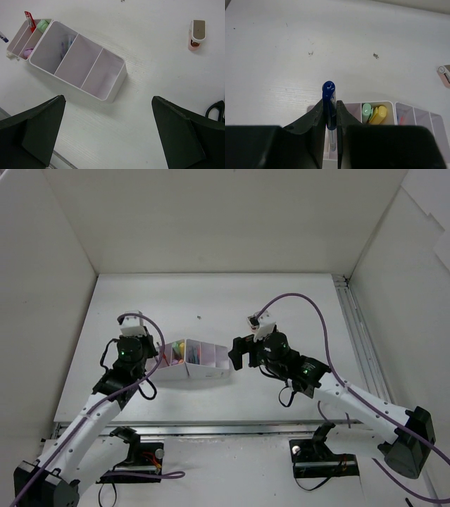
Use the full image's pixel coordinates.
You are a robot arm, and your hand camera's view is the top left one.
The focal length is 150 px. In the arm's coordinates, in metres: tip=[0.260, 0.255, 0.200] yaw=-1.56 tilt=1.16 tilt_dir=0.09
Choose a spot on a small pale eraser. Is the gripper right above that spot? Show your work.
Small pale eraser: pixel (196, 35)
Spot straight below the gripper: (126, 112)
Error right in the image ≈ 0.159 m
Error up in the image ≈ 0.154 m
Image right, in the arm's axes = (cos(yaw), sin(yaw)) = (cos(-1.56), sin(-1.56)) = (0.011, -1.000)
Image up, in the arm's axes = (-sin(yaw), cos(yaw)) = (1.000, 0.011)
Move = error right · image right + error up · image up = 0.159 · (0.011, -1.000) + 0.154 · (1.000, 0.011) = (0.156, -0.157) m
New position = tip + move = (0.260, 0.255) + (0.156, -0.157) = (0.416, 0.098) m
Length of the move = √(0.156² + (-0.157)²) = 0.221 m
Lined up (within 0.02 m)? 0.221 ≥ 0.02, so no
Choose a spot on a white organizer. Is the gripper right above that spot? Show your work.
White organizer: pixel (117, 85)
Spot straight below the gripper: (126, 112)
Error right in the image ≈ -0.013 m
Error up in the image ≈ 0.054 m
Image right, in the arm's axes = (cos(yaw), sin(yaw)) = (cos(-1.56), sin(-1.56)) = (0.011, -1.000)
Image up, in the arm's axes = (-sin(yaw), cos(yaw)) = (1.000, 0.011)
Move = error right · image right + error up · image up = -0.013 · (0.011, -1.000) + 0.054 · (1.000, 0.011) = (0.054, 0.014) m
New position = tip + move = (0.260, 0.255) + (0.054, 0.014) = (0.314, 0.269) m
Length of the move = √(0.054² + 0.014²) = 0.056 m
Lined up (within 0.02 m)? 0.056 ≥ 0.02, so no
